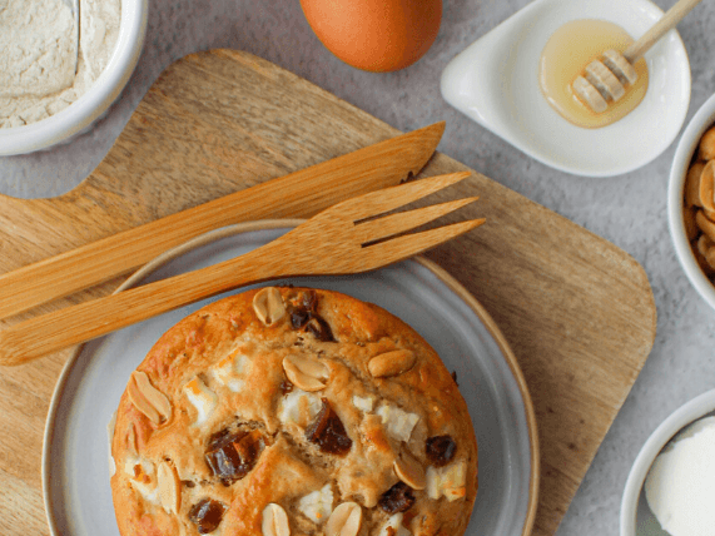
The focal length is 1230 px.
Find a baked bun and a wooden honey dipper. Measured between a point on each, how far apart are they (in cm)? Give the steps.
Baked bun: pixel (292, 466), depth ~ 38.4 cm
Wooden honey dipper: pixel (621, 64), depth ~ 44.1 cm
Offset in the image plane ~ 17.6 cm
Depth offset = 44.1 - 38.4 = 5.7 cm
Straight-line distance = sqrt(offset in the image plane**2 + depth offset**2) = sqrt(17.6**2 + 5.7**2) = 18.5 cm
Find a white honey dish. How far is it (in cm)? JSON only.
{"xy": [525, 104], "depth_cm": 45.7}
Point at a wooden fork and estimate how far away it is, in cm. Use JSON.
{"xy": [276, 258], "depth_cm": 42.0}
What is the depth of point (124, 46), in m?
0.410
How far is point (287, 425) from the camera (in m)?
0.388
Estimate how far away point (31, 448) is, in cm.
44.0
